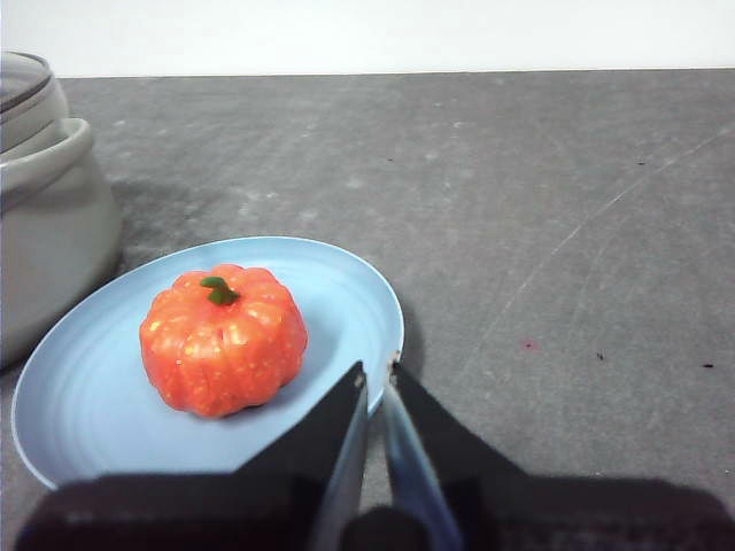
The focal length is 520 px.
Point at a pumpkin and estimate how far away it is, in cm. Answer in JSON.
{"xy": [225, 340], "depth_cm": 23.5}
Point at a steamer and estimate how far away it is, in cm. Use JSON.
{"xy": [46, 218], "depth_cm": 28.1}
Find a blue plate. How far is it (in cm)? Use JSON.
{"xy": [79, 389], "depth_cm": 28.1}
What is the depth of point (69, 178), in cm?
28.9
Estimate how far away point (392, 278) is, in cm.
35.1
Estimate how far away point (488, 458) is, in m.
0.083
